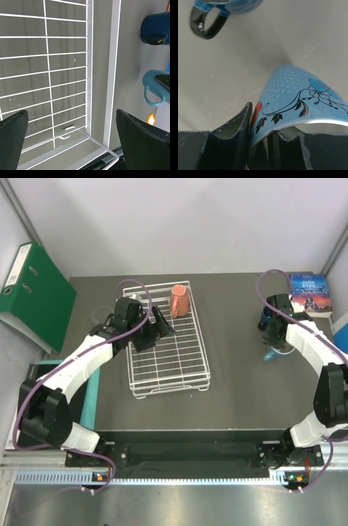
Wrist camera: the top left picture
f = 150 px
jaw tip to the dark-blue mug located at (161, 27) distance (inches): 15.7
